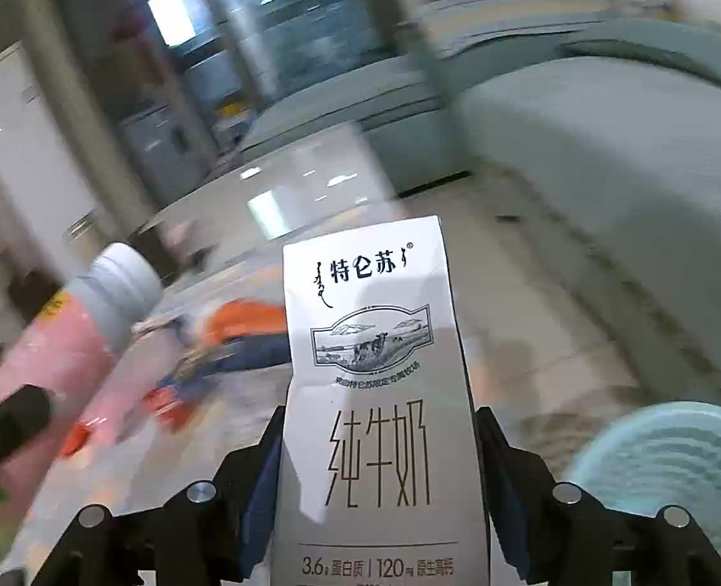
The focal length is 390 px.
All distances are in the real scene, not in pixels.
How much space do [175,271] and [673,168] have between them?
2.440ft

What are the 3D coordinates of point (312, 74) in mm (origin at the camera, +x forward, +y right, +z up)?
(2217, -327, 1404)

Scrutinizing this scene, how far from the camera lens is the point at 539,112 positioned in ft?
1.960

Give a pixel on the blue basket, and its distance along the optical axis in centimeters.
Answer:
(699,482), 28.8 centimeters

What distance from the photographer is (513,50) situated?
86.7 cm

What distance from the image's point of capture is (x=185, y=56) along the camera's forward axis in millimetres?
2911

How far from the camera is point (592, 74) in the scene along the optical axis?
2.074 feet

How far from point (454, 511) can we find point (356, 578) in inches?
1.10

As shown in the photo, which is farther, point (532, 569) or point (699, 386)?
point (699, 386)

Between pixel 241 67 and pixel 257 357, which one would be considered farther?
pixel 241 67

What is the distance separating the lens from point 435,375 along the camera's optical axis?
0.101m

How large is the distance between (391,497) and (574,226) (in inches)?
26.53

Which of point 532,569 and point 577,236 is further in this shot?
point 577,236

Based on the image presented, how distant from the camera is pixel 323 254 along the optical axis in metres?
0.123

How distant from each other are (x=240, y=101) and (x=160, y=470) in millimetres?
3418

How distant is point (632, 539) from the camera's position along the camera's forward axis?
0.056 meters

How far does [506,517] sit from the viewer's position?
0.247 ft

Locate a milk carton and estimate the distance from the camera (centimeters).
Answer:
[382,450], 9.2 centimeters

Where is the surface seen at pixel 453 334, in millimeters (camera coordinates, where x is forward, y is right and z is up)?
(105, 26, -11)
